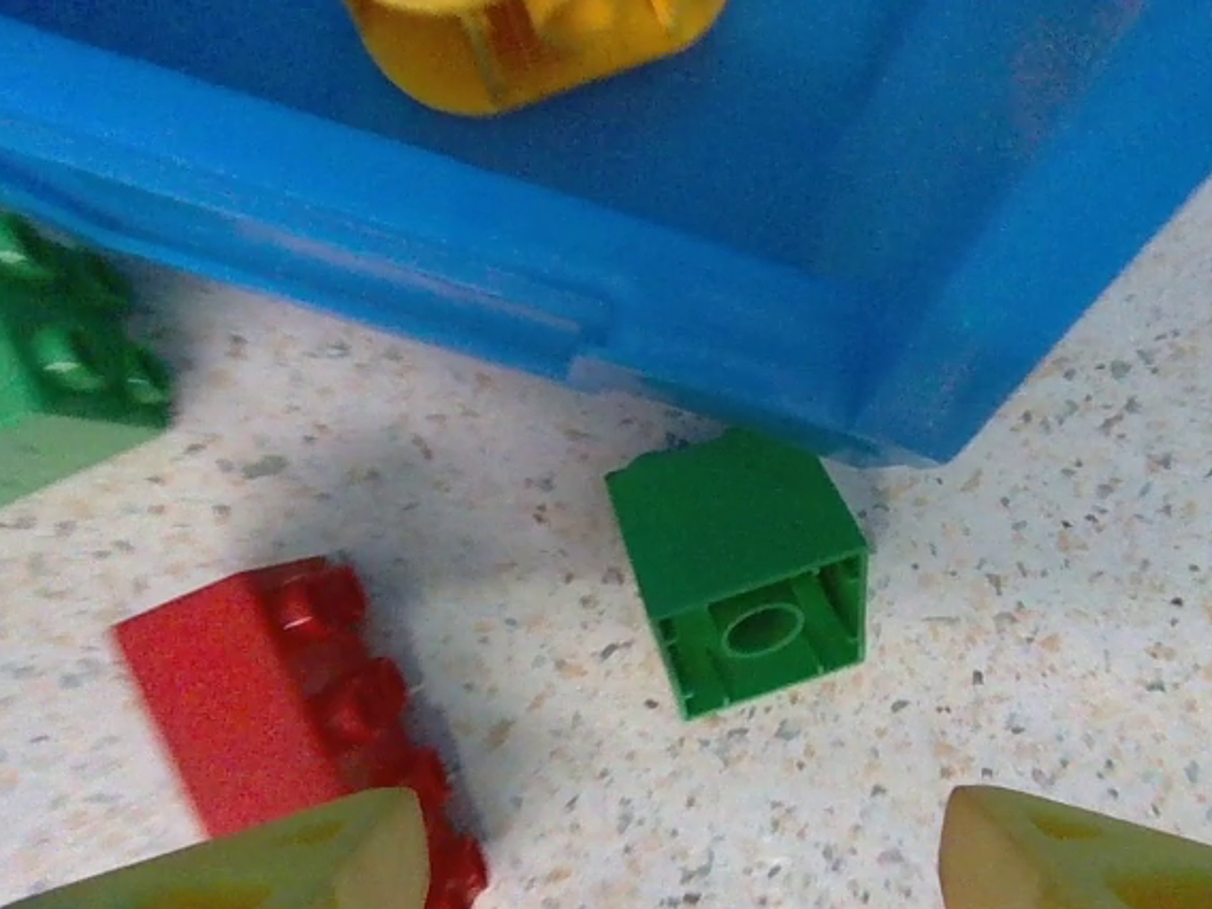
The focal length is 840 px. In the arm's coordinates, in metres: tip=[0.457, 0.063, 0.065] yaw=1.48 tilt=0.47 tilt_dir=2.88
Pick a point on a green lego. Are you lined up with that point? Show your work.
Green lego: at (745, 545)
Going straight down, the gripper lands at: (657, 724)
Offset right in the picture ~ 0.011 m
Offset up in the picture ~ 0.031 m
Picture right, in the arm's axes = (cos(yaw), sin(yaw)) = (cos(1.48), sin(1.48)) = (0.091, 0.996)
Picture up, in the arm's axes = (-sin(yaw), cos(yaw)) = (-0.996, 0.091)
Move = offset right * picture right + offset up * picture up = 0.011 * (0.091, 0.996) + 0.031 * (-0.996, 0.091) = (-0.030, 0.014) m
Goal = tip + move = (0.457, 0.063) + (-0.030, 0.014) = (0.427, 0.077) m
Distance to move = sqrt((-0.030)**2 + 0.014**2) = 0.033 m
Lined up (within 0.02 m)? 0.033 >= 0.02, so no
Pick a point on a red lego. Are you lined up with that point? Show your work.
Red lego: at (272, 703)
Going straight down, the gripper lands at: (657, 724)
Offset right in the picture ~ -0.052 m
Offset up in the picture ~ 0.011 m
Picture right, in the arm's axes = (cos(yaw), sin(yaw)) = (cos(1.48), sin(1.48)) = (0.091, 0.996)
Picture up, in the arm's axes = (-sin(yaw), cos(yaw)) = (-0.996, 0.091)
Move = offset right * picture right + offset up * picture up = -0.052 * (0.091, 0.996) + 0.011 * (-0.996, 0.091) = (-0.016, -0.051) m
Goal = tip + move = (0.457, 0.063) + (-0.016, -0.051) = (0.441, 0.012) m
Distance to move = sqrt((-0.016)**2 + (-0.051)**2) = 0.053 m
Lined up (within 0.02 m)? 0.053 >= 0.02, so no
